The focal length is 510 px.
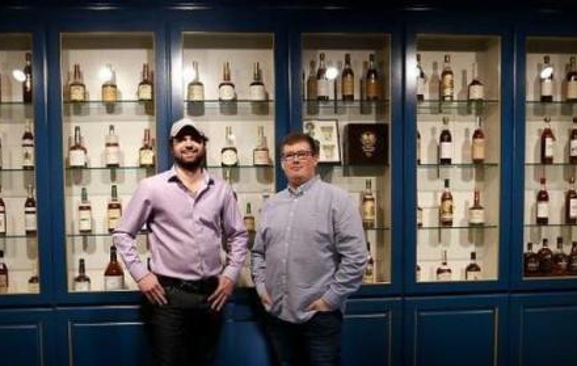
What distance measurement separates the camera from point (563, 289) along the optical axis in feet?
10.8

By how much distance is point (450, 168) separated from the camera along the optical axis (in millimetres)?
3388

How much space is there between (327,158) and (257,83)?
611 millimetres

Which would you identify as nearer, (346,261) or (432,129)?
(346,261)

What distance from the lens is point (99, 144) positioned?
3011mm

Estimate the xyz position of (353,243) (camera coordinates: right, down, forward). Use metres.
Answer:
(0.27, 0.28, 2.29)

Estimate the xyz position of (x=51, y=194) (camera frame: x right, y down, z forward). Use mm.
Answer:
(-1341, 71, 2743)

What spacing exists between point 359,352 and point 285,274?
100cm

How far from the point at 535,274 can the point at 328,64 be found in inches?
72.3

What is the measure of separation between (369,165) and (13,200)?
7.13 ft

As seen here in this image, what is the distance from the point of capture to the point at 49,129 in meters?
2.75

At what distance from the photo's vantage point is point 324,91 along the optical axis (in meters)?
3.17

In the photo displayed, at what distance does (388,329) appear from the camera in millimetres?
3033

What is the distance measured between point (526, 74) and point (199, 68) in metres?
2.00

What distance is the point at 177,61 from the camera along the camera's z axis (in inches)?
113

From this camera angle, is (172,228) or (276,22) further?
(276,22)

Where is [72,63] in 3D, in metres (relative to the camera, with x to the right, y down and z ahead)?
(-1.31, -0.71, 3.01)

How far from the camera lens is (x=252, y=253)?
2.47 m

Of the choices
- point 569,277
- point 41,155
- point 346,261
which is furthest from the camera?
point 569,277

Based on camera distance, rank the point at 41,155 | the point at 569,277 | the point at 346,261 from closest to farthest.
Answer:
the point at 346,261, the point at 41,155, the point at 569,277

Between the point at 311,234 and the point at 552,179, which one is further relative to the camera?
the point at 552,179

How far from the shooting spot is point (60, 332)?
272 cm

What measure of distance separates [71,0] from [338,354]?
2.35 meters
